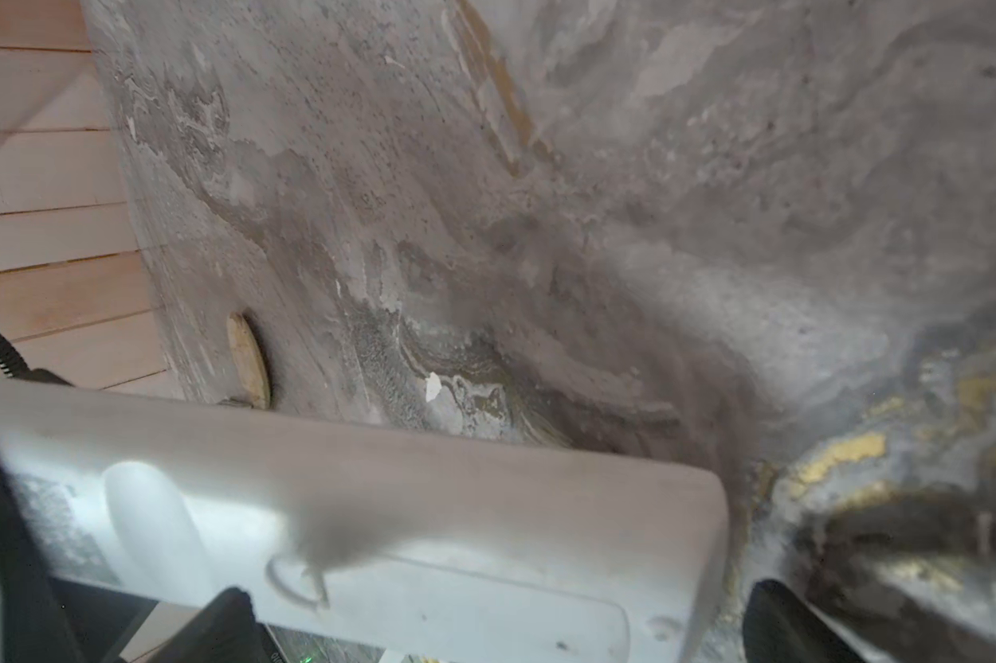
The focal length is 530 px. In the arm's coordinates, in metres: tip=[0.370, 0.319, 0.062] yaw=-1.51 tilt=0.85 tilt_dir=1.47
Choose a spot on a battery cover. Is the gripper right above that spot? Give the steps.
Battery cover: pixel (468, 611)
Where the gripper would land: (489, 616)
Offset right in the picture ≈ -0.003 m
Offset up in the picture ≈ 0.002 m
Picture right, in the arm's axes = (cos(yaw), sin(yaw)) = (cos(-1.51), sin(-1.51)) = (0.061, -0.998)
Picture up, in the arm's axes = (-sin(yaw), cos(yaw)) = (0.998, 0.061)
Move = offset right × picture right + offset up × picture up = -0.003 × (0.061, -0.998) + 0.002 × (0.998, 0.061) = (0.002, 0.003) m
New position = tip + move = (0.370, 0.319) + (0.002, 0.003) = (0.372, 0.322) m
Length of the move = √(0.002² + 0.003²) = 0.004 m
Lined up (within 0.02 m)? 0.004 < 0.02, so yes
